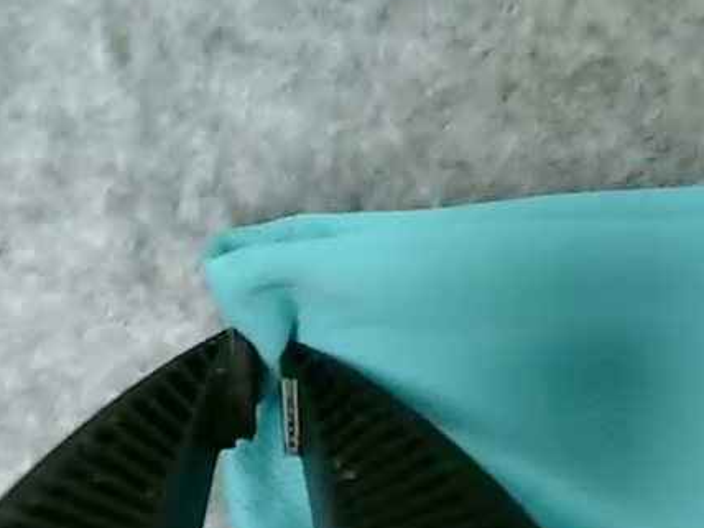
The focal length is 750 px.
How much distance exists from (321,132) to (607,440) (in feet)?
0.239

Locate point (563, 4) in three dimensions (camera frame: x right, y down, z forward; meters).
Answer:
(0.030, -0.037, 0.107)

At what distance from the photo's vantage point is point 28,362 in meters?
0.117

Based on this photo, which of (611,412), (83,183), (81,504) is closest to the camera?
(81,504)

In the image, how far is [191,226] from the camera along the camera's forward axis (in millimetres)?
112

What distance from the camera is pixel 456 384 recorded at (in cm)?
12.8

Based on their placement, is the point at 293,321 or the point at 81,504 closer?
the point at 81,504

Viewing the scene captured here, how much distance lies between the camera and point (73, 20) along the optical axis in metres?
0.101

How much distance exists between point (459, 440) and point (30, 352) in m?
0.072

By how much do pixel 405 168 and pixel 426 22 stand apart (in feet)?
0.070

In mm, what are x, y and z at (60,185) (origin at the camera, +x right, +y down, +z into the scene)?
(-43, -12, 108)

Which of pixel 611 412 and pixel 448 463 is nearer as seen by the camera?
pixel 448 463

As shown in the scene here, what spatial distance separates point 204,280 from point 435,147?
0.041 m

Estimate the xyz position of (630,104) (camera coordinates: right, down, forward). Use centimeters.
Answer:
(4.1, -2.4, 11.3)

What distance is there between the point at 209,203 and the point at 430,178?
3.4 centimetres

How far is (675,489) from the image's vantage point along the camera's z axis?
5.47 inches

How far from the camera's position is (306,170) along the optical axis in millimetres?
111

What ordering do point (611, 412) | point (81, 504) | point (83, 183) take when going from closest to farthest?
point (81, 504) → point (83, 183) → point (611, 412)

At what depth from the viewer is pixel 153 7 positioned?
0.332ft

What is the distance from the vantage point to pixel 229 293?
116mm

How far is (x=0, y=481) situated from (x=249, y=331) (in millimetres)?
50

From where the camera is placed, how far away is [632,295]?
0.125m
